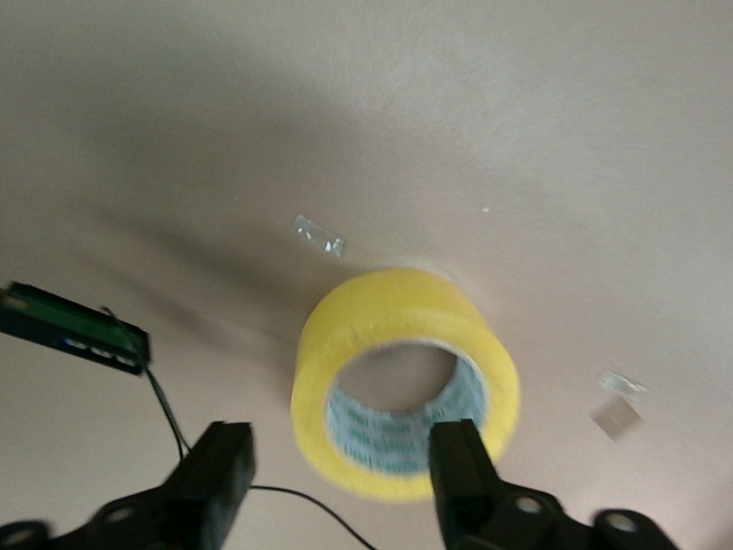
So how far away from us is the surface at (x=497, y=44) in this picture?
=> about 20.1 centimeters
How much more distant from the viewpoint is the surface at (x=655, y=414) than the surface at (x=245, y=240)?
=> about 6.7 centimeters
Find the distance between the surface at (x=81, y=242) and the camera.
=> about 21.9 centimeters
Please determine how far apart the surface at (x=81, y=242) and the surface at (x=67, y=311) are.
=> about 3.4 centimeters
Could you work out the distance between the surface at (x=604, y=384) and the surface at (x=655, y=414)?
=> about 5.0 centimeters
How much distance separates the camera from the surface at (x=67, y=311)?
=> about 21.3 centimeters
